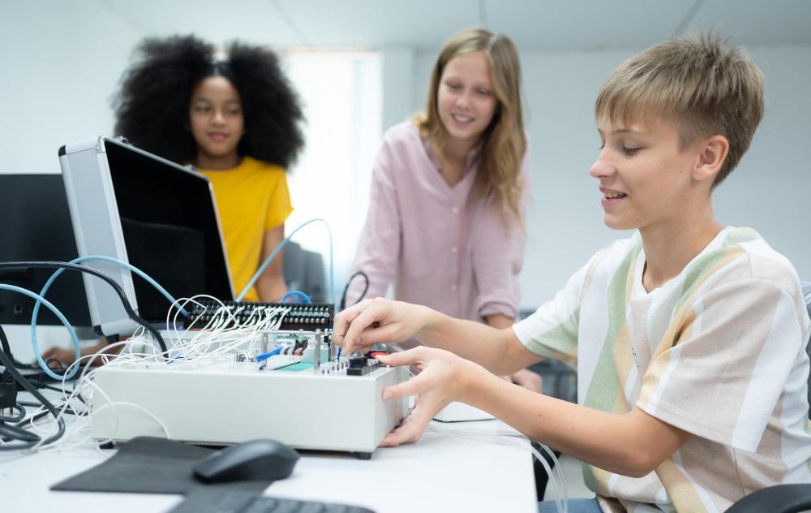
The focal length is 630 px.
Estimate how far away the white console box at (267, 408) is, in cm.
63.7
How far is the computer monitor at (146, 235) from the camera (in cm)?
102.6
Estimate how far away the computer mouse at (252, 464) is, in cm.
54.8
